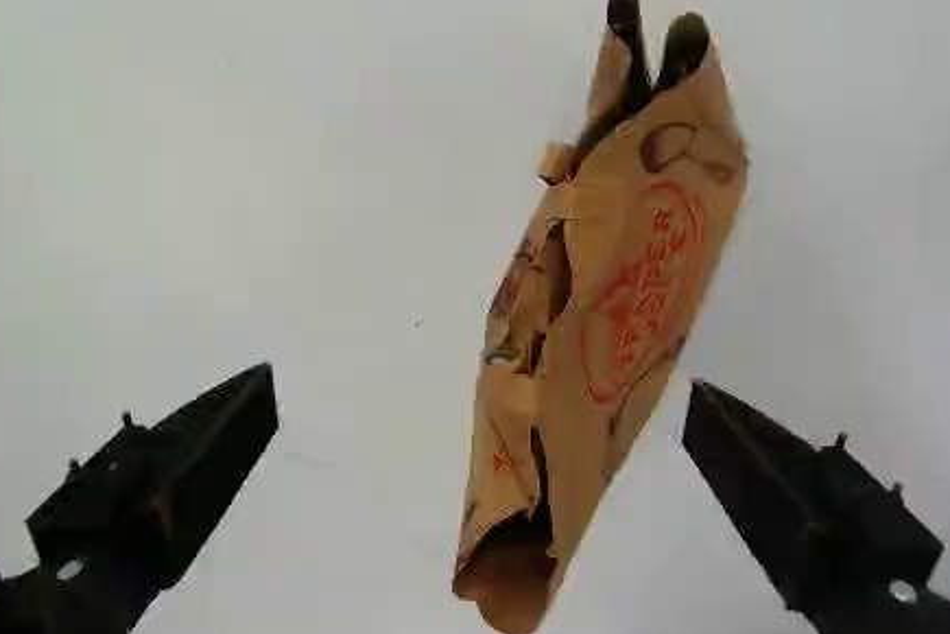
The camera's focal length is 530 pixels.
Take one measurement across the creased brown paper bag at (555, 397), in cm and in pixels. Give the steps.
Physical span ~ 32.7 cm
Endpoints: (475, 600), (704, 25)
Span in pixels = sqrt((704 - 475)**2 + (600 - 25)**2) = 619 px
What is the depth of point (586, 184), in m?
0.280
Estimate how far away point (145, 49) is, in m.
0.720
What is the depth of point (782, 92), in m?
0.531
